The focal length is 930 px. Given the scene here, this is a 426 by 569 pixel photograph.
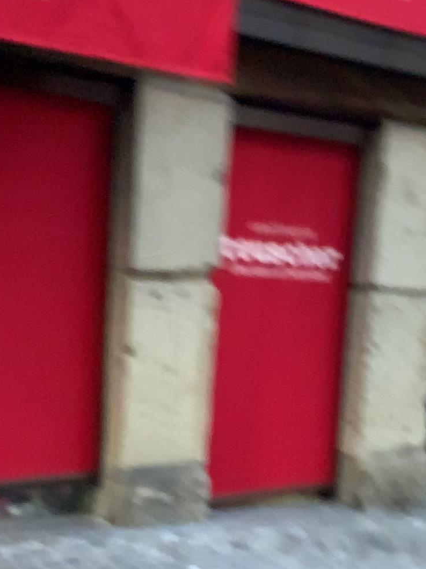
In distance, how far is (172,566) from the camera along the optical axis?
403cm

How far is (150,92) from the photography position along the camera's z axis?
4.59 metres

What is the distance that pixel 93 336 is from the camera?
15.2 ft

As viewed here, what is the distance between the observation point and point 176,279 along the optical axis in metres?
4.75

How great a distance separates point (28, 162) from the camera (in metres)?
4.47

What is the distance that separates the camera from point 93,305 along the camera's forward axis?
15.2 ft

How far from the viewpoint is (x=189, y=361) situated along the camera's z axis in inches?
192

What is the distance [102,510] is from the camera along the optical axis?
456 centimetres
